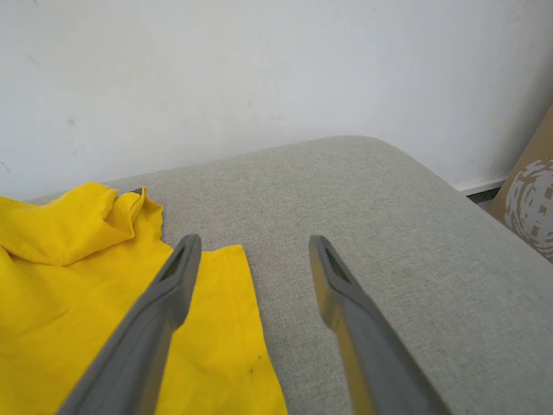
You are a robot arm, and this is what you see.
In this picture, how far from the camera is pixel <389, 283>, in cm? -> Measured from the camera, pixel <389, 283> is 20.7 cm away.
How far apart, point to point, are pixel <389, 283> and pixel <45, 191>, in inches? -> A string stretched from pixel <389, 283> to pixel <45, 191> would measure 19.9 in.
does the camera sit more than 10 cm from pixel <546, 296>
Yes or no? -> yes
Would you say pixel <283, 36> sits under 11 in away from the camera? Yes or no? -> no
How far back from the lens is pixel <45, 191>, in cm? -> The camera is separated from pixel <45, 191> by 42.4 cm.
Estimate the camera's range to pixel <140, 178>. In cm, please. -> From the viewpoint of this photo, pixel <140, 178> is 33.8 cm away.
